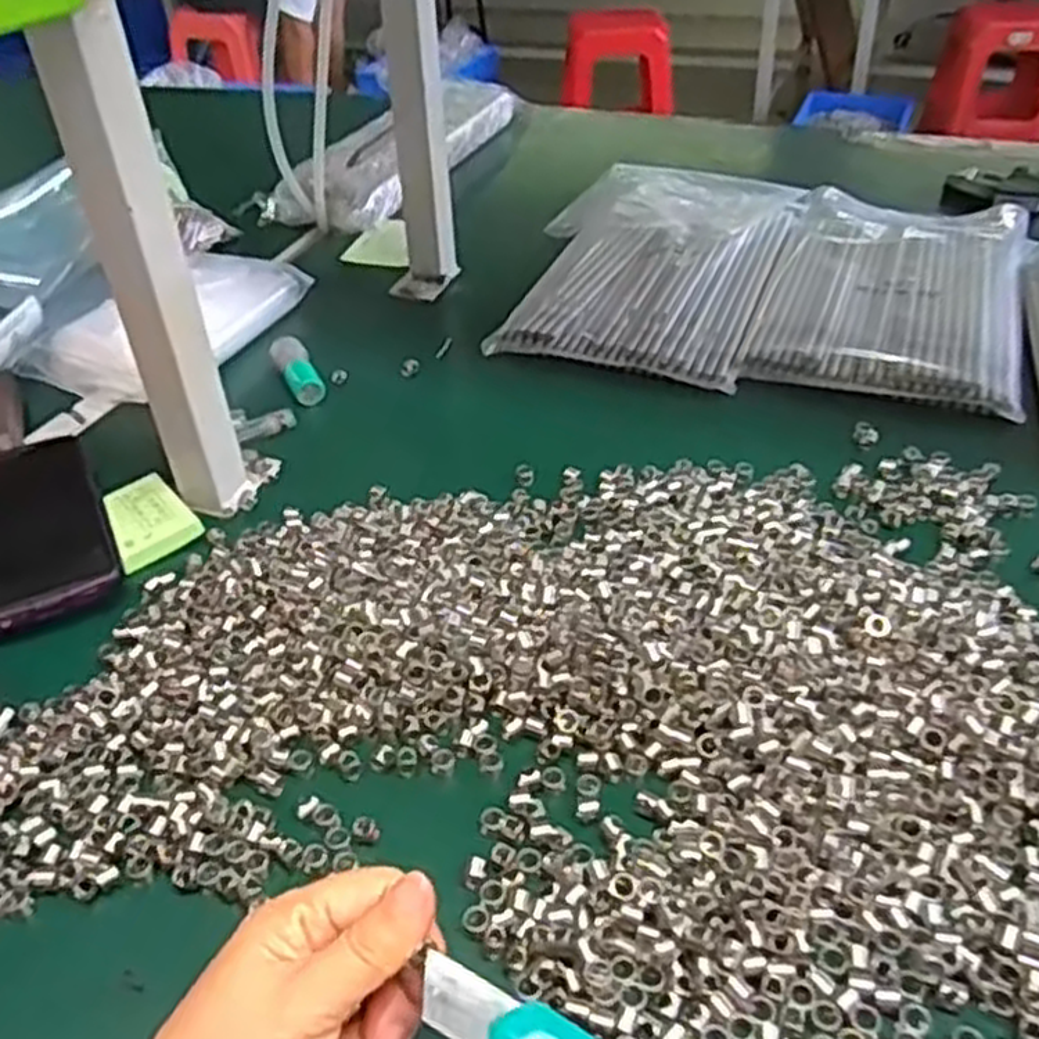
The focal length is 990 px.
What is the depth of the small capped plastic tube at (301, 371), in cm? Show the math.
Endpoints: (279, 337), (315, 405)
Actual size ≈ 5.4 cm
Size in pixels = √((315 − 279)² + (405 − 337)²) = 77 px
Depth = focal length × actual size / size in pixels = 990 × 5.4 / 77 = 69.4 cm
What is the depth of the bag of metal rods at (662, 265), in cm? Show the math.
Endpoints: (484, 338), (737, 378)
Actual size ≈ 20.9 cm
Size in pixels = √((737 − 484)² + (378 − 338)²) = 256 px
Depth = focal length × actual size / size in pixels = 990 × 20.9 / 256 = 80.8 cm
